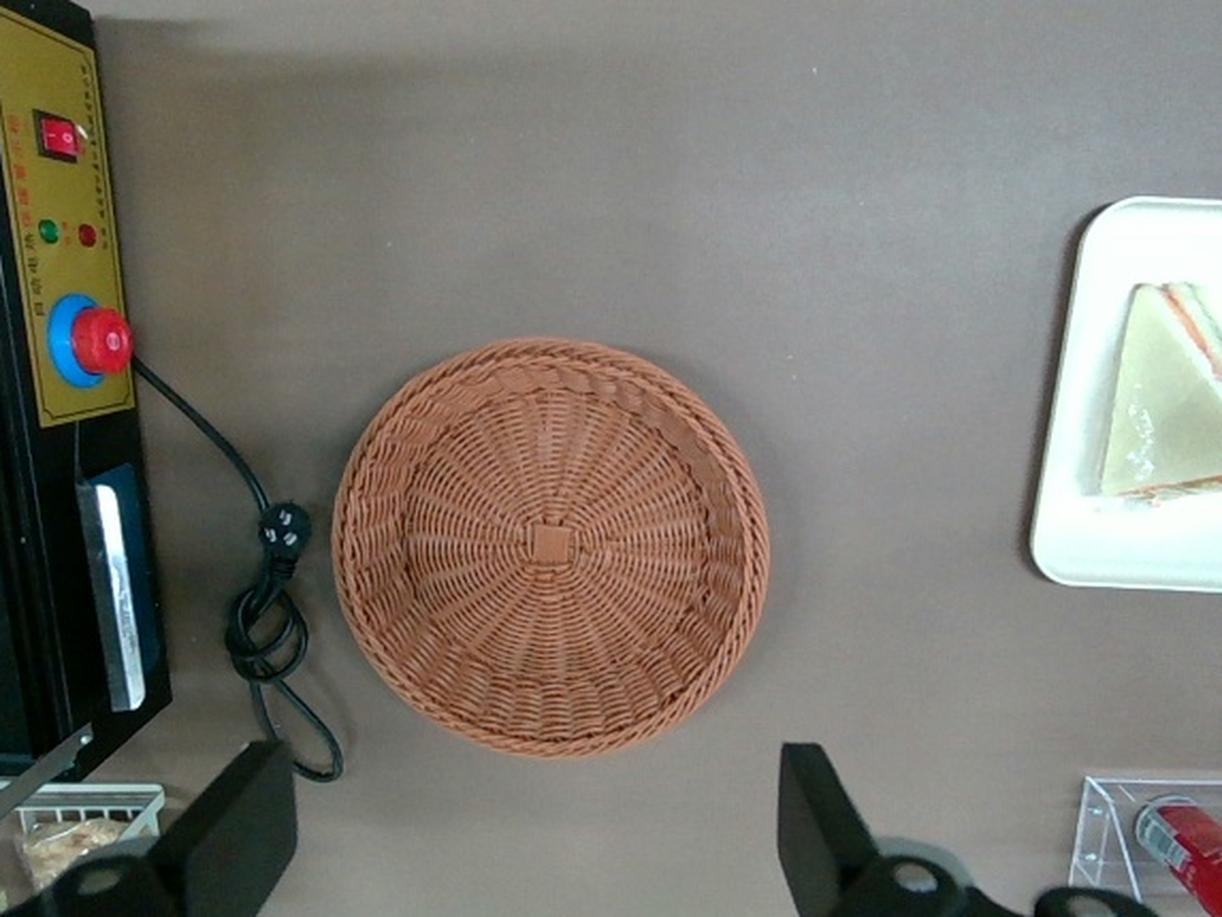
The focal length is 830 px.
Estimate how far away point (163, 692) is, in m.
0.61
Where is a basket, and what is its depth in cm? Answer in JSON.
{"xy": [553, 540], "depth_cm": 58.7}
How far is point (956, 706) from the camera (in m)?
0.63
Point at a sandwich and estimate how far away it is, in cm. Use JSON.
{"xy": [1193, 423], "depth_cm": 50.3}
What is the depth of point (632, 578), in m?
0.59
